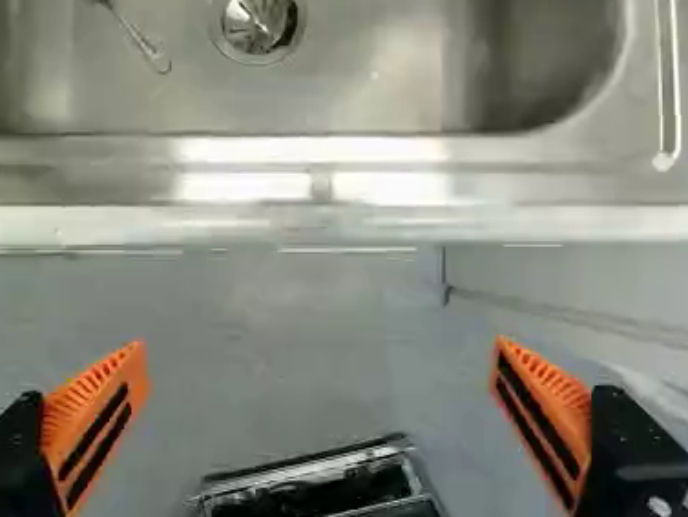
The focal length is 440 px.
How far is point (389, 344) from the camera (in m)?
1.127
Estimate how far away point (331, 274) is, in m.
1.116
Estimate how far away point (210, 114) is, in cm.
35.7
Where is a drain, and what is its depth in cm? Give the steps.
Pixel: (256, 17)
Opposite edges: (212, 16), (303, 16)
Size in the image = 303 - 212 = 91 px
Physical size ≈ 7.8 cm
Depth = focal length · physical size / size in the image = 440 · 7.8 / 91 = 37.7 cm
